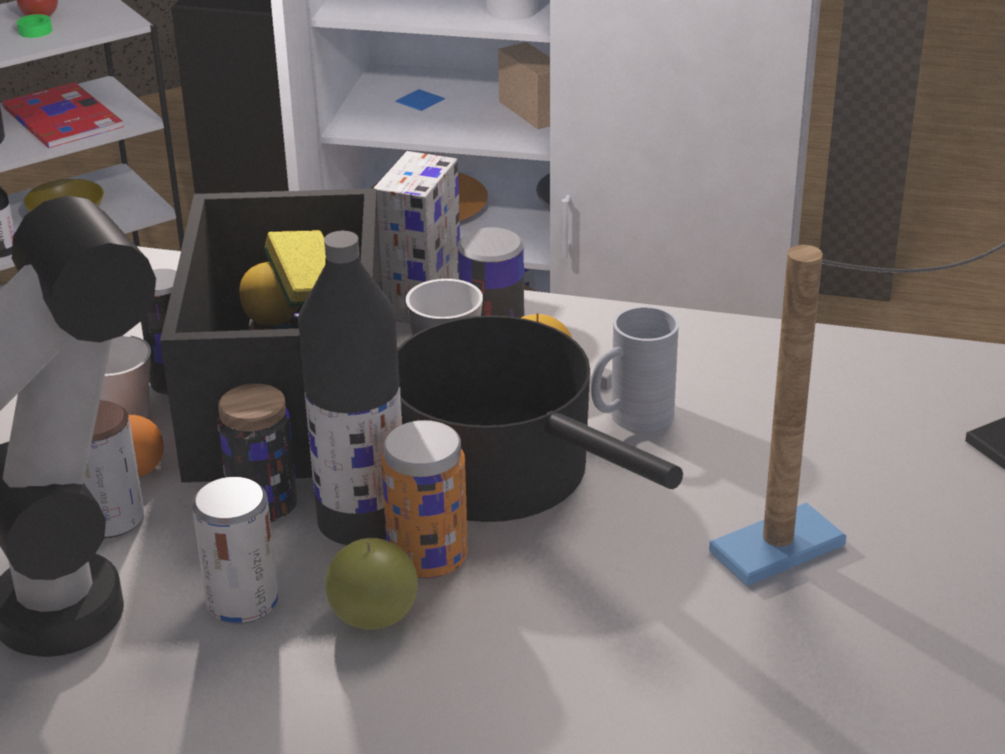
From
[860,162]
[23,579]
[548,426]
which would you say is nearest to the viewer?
[23,579]

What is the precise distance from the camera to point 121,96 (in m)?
3.093

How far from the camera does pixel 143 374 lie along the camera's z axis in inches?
70.77

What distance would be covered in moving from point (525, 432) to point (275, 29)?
2.927 ft

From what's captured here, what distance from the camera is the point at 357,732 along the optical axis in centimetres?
145.1

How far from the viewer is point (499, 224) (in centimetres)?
295.3

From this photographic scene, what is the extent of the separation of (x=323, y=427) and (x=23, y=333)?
0.313 meters

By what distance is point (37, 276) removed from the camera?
138.7cm

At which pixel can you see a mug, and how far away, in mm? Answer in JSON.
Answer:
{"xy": [641, 369], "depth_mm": 1762}

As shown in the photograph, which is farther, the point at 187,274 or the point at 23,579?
the point at 187,274

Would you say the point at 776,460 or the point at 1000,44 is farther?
the point at 1000,44

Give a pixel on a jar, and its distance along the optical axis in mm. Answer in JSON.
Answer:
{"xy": [259, 443], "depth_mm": 1627}

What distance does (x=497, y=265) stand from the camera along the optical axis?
1.899m

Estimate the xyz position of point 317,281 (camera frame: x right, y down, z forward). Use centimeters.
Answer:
(-16.4, -8.5, 153.8)

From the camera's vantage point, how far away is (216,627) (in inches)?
61.54

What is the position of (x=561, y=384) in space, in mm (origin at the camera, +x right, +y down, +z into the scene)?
(61, 7, 1784)

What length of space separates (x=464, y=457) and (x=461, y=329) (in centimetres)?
23.7

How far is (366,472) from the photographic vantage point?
160.9cm

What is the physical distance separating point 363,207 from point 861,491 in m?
0.606
